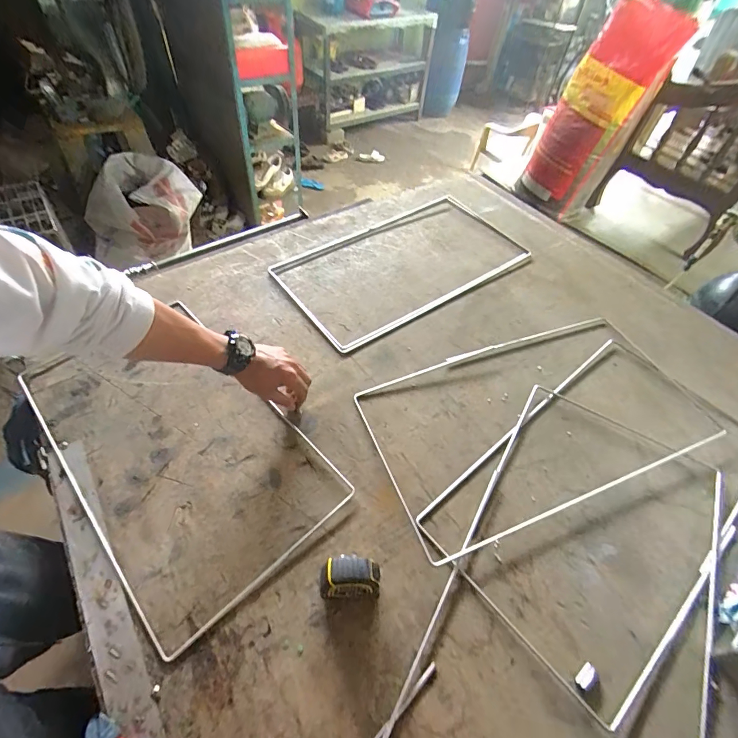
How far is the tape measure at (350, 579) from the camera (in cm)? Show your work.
Edge pixels: (319, 576), (380, 576)
Physical size ≈ 7.5 cm
Apparent size = 380 - 319 = 61 px
Focal length ≈ 410 px
Distance = focal length * physical size / apparent size = 410 * 7.5 / 61 = 50.4 cm
